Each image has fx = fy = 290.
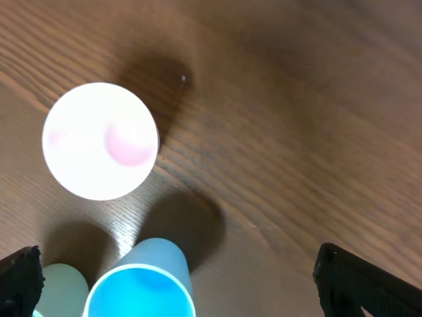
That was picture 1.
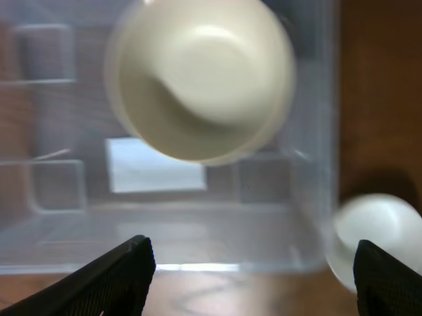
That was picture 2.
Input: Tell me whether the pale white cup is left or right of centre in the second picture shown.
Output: right
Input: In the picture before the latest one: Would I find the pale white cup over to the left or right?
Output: left
